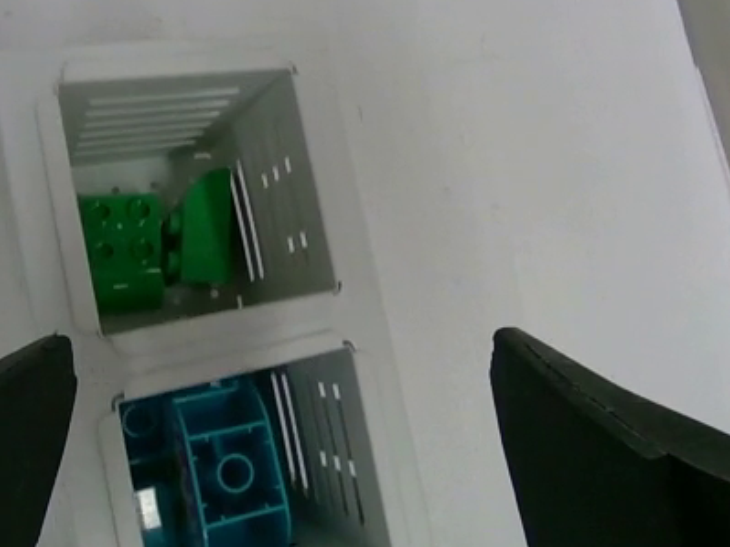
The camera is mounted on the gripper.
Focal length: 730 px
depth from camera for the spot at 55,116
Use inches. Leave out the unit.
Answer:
7.7
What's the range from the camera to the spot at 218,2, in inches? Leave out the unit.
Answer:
14.2
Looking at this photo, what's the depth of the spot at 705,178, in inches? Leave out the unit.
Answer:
20.1
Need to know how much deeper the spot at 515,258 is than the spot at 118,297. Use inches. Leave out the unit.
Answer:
5.7
